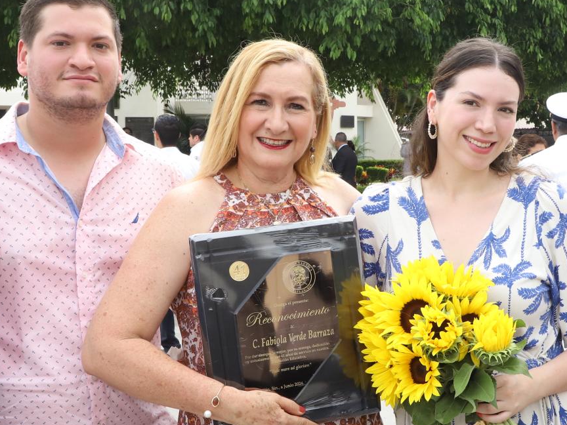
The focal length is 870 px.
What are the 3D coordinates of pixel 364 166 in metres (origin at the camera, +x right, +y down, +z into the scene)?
(2.51, -1.41, 26.63)

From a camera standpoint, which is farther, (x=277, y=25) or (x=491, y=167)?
(x=277, y=25)

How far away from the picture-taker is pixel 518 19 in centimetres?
1616

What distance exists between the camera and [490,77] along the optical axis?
103 inches

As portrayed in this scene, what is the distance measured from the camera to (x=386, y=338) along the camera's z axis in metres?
2.33

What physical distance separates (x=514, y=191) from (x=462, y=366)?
0.67m

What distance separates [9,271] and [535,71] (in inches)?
637

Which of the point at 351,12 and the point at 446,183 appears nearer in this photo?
the point at 446,183

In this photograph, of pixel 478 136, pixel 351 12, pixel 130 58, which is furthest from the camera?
pixel 130 58

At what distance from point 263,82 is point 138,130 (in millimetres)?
36618

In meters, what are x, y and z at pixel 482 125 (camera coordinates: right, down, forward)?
(0.61, -0.26, 2.61)

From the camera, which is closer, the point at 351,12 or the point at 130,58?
the point at 351,12

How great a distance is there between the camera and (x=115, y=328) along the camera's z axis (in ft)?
8.42

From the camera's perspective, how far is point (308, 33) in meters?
14.7

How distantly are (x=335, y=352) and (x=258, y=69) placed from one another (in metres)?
0.87

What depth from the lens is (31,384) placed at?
9.09 ft

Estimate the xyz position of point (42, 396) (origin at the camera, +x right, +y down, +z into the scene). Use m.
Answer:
(-0.74, 0.57, 2.77)

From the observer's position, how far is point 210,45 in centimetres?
1417

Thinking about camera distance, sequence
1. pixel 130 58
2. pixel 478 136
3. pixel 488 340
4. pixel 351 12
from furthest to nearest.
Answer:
pixel 130 58
pixel 351 12
pixel 478 136
pixel 488 340

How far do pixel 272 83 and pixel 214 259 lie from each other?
58cm

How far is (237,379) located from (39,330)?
2.37 feet

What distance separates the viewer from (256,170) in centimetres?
269

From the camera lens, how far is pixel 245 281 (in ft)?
7.94
